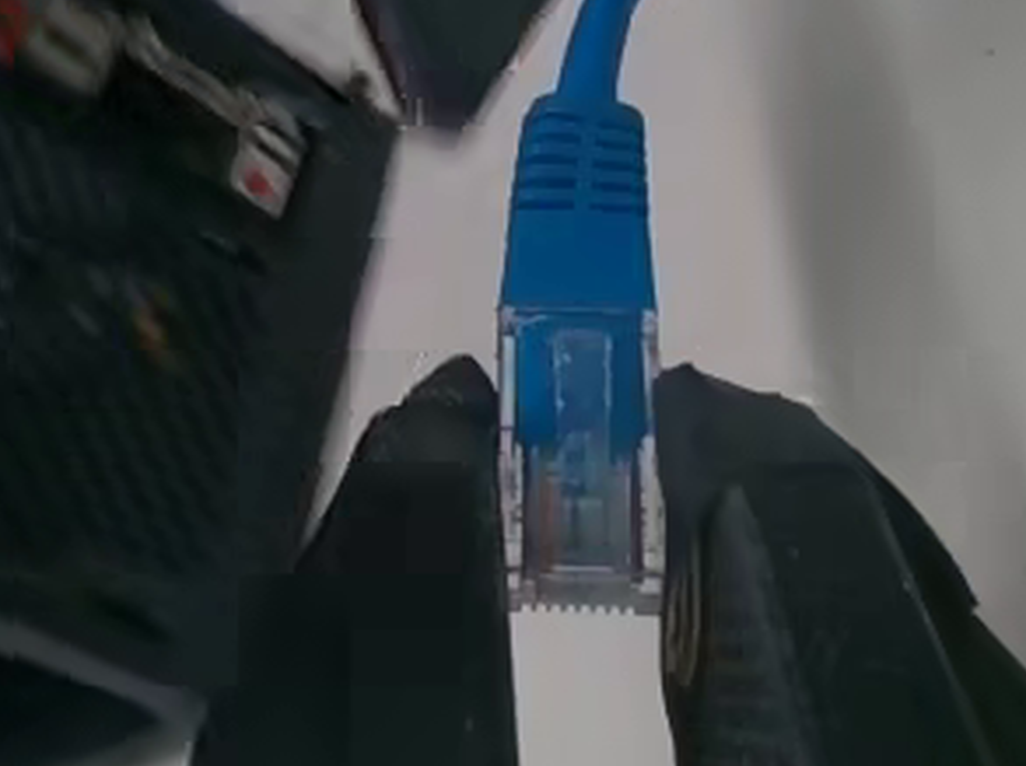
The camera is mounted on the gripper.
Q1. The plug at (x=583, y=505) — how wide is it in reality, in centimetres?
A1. 1.1

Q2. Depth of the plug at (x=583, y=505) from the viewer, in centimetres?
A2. 9.3

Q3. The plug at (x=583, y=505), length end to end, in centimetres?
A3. 3.7

